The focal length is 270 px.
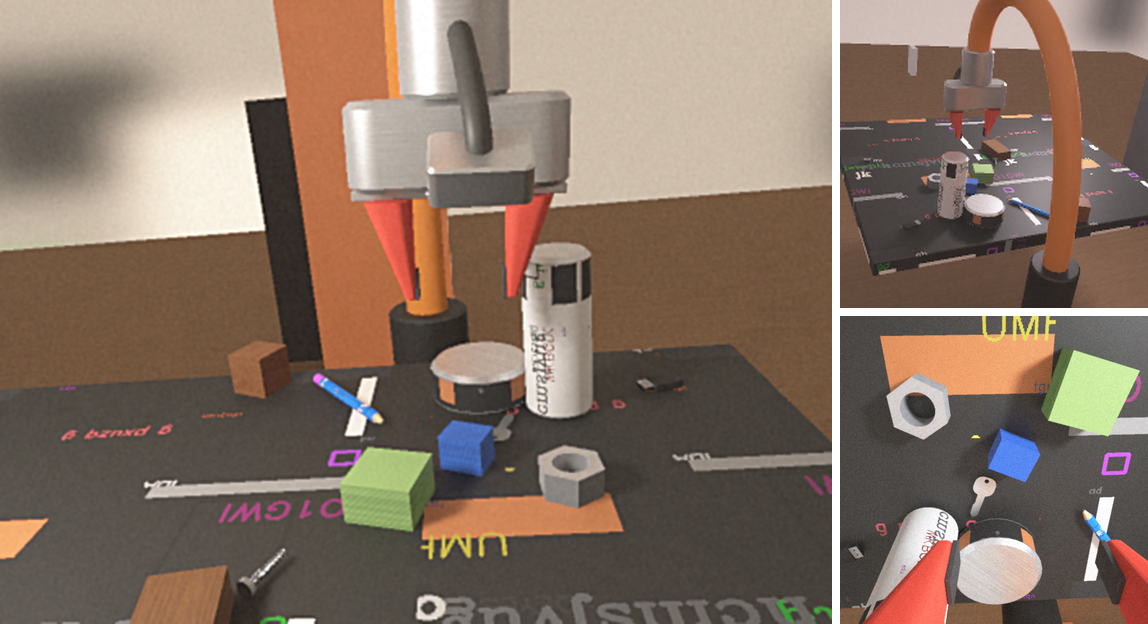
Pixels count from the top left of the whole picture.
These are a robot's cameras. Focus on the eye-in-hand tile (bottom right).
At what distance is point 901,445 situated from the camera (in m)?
0.223

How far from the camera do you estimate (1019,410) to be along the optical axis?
0.695ft

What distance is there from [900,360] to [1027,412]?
10.1 centimetres

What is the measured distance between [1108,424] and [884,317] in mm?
170

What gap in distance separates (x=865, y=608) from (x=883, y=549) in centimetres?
11.2

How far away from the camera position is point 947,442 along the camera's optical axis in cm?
22.3

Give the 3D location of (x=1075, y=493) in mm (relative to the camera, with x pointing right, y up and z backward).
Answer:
(76, -21, -249)

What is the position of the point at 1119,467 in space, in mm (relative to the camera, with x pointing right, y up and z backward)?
(112, 2, -238)

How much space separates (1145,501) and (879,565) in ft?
0.905

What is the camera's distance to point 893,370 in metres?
0.196

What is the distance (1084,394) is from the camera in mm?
179

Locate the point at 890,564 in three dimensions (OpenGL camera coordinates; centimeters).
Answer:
(-7.3, -6.7, -19.0)

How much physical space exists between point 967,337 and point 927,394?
49 mm

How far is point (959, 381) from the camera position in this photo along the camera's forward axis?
201mm

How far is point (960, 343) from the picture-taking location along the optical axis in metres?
0.189

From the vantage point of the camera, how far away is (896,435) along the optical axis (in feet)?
0.718

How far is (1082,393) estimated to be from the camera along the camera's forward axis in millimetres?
179
